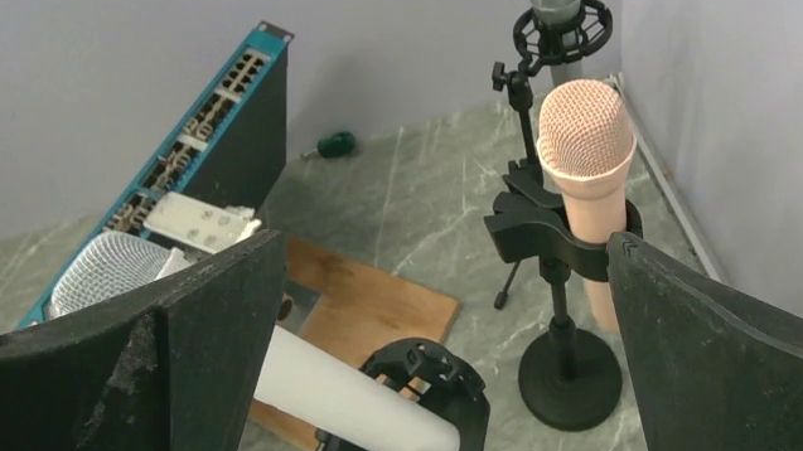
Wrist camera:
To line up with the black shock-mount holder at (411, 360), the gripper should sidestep left.
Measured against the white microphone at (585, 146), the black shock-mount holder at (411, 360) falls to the left in the image.
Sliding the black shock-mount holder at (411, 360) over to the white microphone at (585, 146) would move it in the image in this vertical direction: up.
